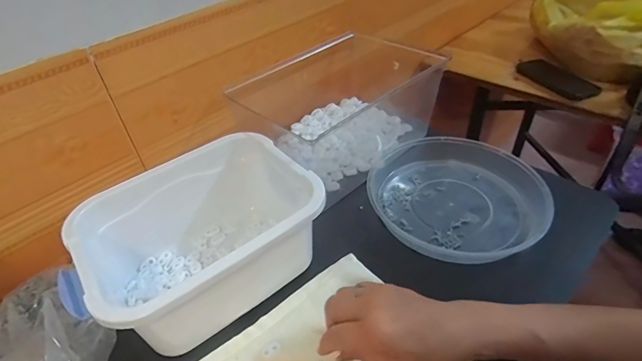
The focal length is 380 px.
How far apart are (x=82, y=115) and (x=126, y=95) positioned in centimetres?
5.7

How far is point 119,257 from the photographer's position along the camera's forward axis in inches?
18.49

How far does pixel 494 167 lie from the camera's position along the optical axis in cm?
59.0

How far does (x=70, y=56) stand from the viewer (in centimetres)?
42.0

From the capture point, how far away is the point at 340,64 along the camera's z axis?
30.36 inches

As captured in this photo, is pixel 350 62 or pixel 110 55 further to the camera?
pixel 350 62

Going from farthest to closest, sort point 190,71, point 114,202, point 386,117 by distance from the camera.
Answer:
point 386,117 > point 190,71 > point 114,202

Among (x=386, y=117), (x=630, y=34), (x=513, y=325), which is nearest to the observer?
(x=513, y=325)

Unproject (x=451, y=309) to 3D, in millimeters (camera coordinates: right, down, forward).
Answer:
(115, 114, 339)

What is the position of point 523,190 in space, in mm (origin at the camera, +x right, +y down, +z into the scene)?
(291, 15, 551)

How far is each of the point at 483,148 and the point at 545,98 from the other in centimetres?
32.7

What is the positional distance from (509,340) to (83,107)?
1.683 feet

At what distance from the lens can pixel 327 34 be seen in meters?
0.688

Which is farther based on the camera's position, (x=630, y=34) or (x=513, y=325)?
(x=630, y=34)

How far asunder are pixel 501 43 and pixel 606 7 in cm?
22.6

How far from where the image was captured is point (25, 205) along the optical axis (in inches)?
17.87

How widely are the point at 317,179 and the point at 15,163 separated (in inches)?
13.65

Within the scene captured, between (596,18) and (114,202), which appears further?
(596,18)

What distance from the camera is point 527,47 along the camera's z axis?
99.9 cm

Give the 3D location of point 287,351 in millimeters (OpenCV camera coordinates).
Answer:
(-35, 179, 394)

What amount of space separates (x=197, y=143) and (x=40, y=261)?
261mm

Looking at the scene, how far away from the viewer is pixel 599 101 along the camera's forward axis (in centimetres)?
77.6

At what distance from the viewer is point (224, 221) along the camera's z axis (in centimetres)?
54.0
